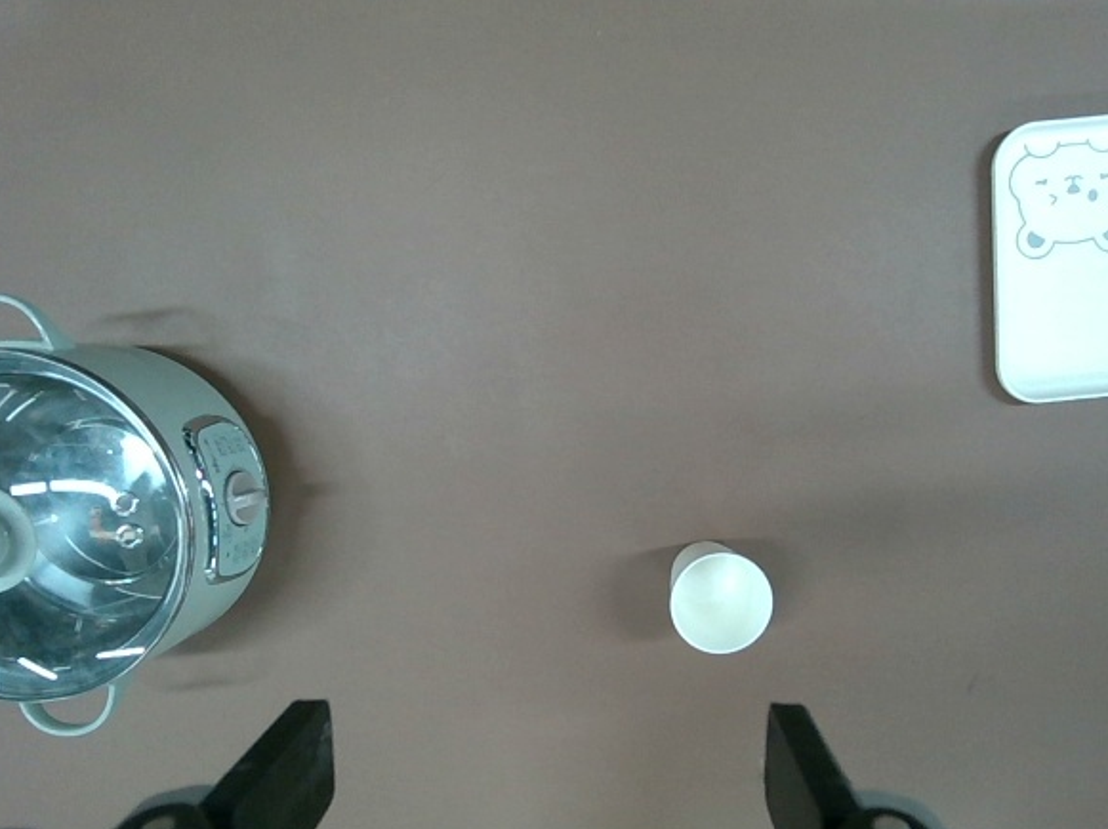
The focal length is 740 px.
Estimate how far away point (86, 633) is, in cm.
52.1
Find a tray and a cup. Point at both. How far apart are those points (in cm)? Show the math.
Tray: at (1095, 197), depth ≈ 59.0 cm
Cup: at (718, 587), depth ≈ 55.2 cm
Gap in the image plane ≈ 43.8 cm
Depth gap = 59.0 - 55.2 = 3.8 cm
Distance = √(gap in the image plane² + depth gap²) = √(43.8² + 3.8²) = 44.0 cm
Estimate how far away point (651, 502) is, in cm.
62.5
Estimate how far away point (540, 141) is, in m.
0.587
